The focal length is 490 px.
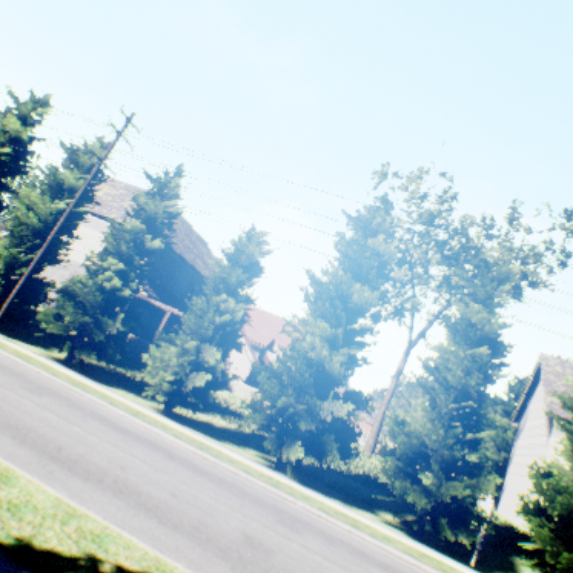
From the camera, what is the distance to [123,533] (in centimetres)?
739

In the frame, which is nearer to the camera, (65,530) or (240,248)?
(65,530)

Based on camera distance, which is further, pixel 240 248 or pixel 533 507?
pixel 240 248

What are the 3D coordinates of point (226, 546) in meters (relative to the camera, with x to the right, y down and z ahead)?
(-0.96, 4.29, 9.10)

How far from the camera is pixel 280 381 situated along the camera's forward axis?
71.0ft

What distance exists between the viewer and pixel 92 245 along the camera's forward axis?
33846 millimetres

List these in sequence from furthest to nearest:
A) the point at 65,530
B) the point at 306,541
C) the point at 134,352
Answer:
the point at 134,352
the point at 306,541
the point at 65,530

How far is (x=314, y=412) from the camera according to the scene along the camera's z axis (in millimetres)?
19618

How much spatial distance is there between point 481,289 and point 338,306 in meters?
6.01

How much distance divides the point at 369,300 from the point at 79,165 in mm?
17474

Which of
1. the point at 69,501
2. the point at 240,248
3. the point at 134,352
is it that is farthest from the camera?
the point at 134,352

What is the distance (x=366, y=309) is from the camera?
68.8 feet

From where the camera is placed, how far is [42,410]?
13.0m

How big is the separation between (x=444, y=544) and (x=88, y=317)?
685 inches

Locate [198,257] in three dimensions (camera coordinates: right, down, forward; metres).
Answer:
(-7.10, -2.64, 41.39)

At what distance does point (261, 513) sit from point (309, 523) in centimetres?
193

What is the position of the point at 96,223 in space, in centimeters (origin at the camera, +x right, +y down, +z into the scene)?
(-1286, -449, 3433)

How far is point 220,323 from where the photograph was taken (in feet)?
73.2

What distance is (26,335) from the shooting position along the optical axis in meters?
26.6

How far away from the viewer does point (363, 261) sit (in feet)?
67.6

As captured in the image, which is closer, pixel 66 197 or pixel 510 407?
pixel 66 197

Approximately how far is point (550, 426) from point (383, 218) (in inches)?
633

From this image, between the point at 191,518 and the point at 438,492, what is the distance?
11.0m
